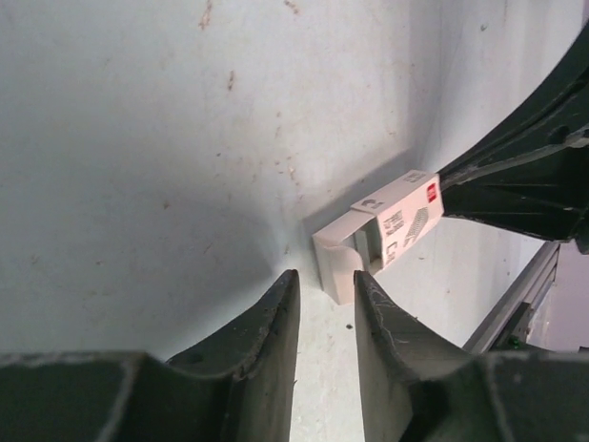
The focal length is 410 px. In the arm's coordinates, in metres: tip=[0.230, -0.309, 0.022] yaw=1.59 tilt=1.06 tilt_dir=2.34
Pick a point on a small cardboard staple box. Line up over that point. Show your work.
Small cardboard staple box: at (391, 219)
Going straight down, the gripper lands at: (291, 269)
Offset right in the image ≈ 0.045 m
Offset up in the image ≈ 0.014 m
Image right, in the arm's axes = (cos(yaw), sin(yaw)) = (cos(1.59), sin(1.59)) = (-0.019, 1.000)
Image up, in the arm's axes = (-sin(yaw), cos(yaw)) = (-1.000, -0.019)
Move = offset right * image right + offset up * image up = 0.045 * (-0.019, 1.000) + 0.014 * (-1.000, -0.019) = (-0.015, 0.045) m
Target = tip + move = (0.230, -0.309) + (-0.015, 0.045) = (0.215, -0.264) m
Distance to move = sqrt((-0.015)^2 + 0.045^2) = 0.047 m
Lined up already (within 0.02 m)? 0.047 >= 0.02, so no
